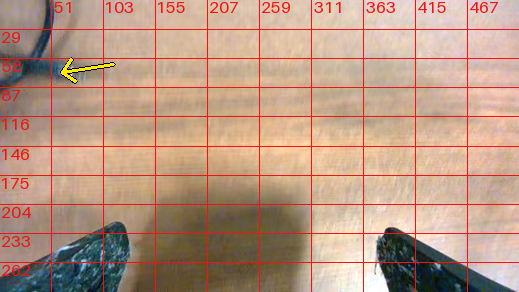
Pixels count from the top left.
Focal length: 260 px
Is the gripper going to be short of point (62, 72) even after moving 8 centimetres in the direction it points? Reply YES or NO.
NO.
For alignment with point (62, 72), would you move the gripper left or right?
left
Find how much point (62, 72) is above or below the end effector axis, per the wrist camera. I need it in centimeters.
up: 4.8
